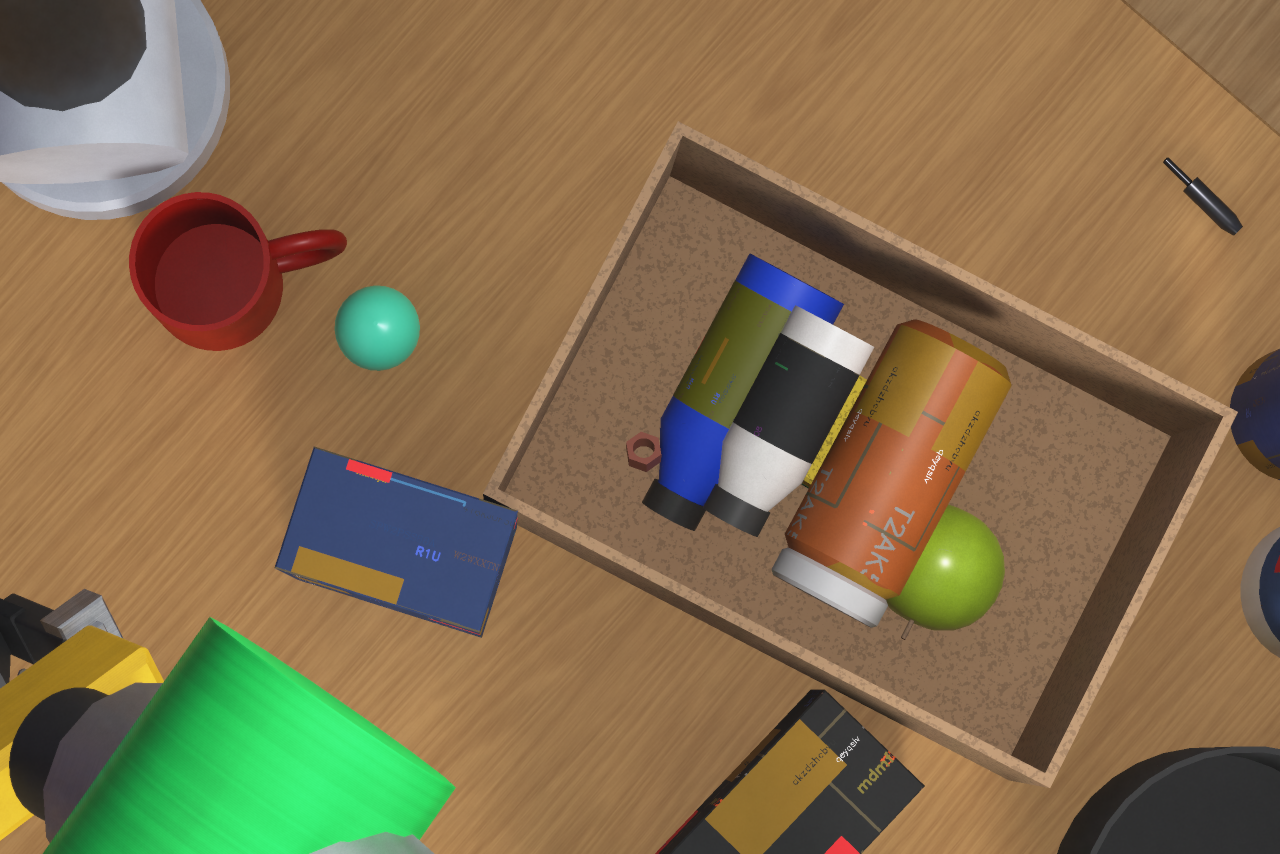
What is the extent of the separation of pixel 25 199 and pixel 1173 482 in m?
0.591

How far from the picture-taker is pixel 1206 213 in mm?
1595

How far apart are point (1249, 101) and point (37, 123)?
4.230 ft

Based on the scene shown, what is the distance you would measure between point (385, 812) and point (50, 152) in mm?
470

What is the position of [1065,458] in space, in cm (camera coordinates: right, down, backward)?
(21.8, 1.6, -158.4)

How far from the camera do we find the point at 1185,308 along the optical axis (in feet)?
5.238

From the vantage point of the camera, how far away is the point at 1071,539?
1581mm

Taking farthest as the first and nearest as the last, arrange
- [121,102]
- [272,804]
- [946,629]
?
1. [946,629]
2. [121,102]
3. [272,804]

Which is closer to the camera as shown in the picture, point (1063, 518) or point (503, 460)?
point (503, 460)

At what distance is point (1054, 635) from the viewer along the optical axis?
157.7cm

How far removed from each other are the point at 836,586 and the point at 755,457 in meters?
0.072

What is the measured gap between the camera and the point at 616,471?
5.164 ft

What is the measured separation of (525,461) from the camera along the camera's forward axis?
5.159 feet

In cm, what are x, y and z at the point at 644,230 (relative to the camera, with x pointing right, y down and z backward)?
(0.2, -10.1, -158.5)

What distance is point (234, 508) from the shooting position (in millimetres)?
1567

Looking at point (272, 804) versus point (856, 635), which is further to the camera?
point (856, 635)

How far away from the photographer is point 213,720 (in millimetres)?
1088

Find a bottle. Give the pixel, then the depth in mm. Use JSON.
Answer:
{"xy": [785, 418], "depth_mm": 1464}
